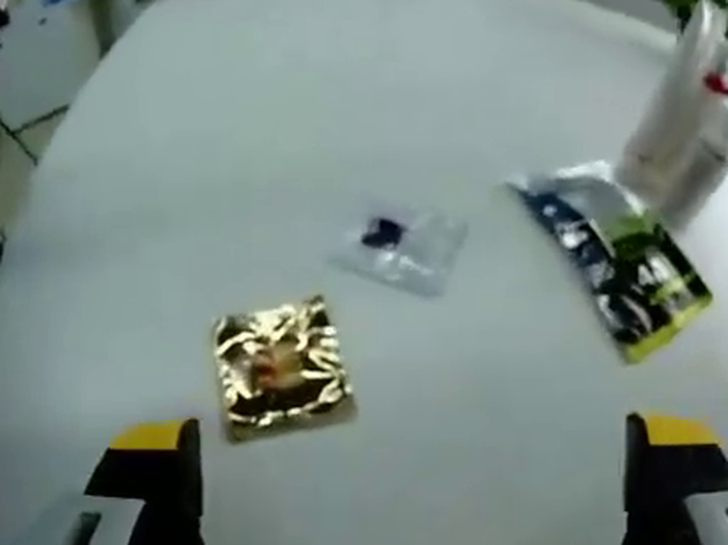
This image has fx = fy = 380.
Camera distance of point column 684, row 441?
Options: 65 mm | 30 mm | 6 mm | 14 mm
65 mm
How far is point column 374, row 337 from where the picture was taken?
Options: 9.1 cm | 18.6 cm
18.6 cm
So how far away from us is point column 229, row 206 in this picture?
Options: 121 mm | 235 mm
235 mm
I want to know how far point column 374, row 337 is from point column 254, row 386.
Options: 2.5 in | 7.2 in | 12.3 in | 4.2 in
2.5 in
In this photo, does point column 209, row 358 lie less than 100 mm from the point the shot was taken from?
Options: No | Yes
No
